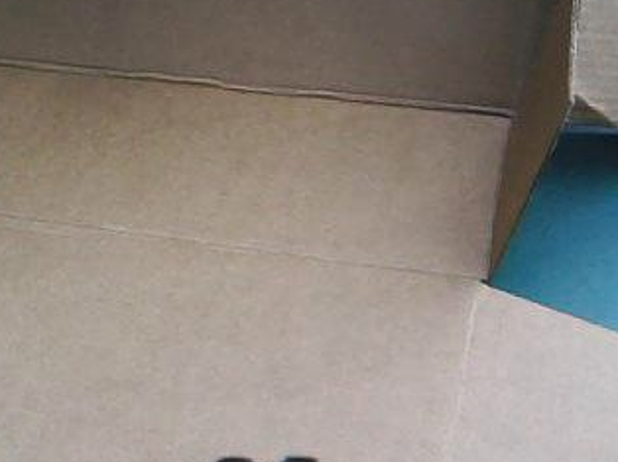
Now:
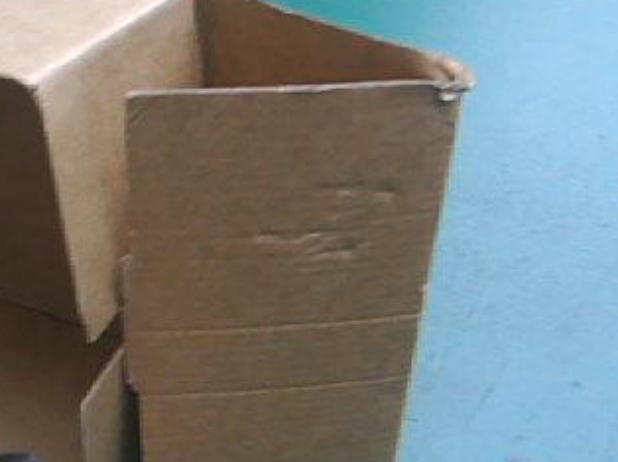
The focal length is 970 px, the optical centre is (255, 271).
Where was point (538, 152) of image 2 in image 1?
out of view
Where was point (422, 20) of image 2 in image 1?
out of view
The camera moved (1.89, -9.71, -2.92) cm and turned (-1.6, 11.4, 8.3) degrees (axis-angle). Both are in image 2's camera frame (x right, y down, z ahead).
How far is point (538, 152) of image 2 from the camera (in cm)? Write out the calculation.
Match in image 1: out of view, so can't triangulate
Estimated depth ≈ 53.0 cm
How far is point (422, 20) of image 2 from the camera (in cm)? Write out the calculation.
Match in image 1: out of view, so can't triangulate
Estimated depth ≈ 61.9 cm
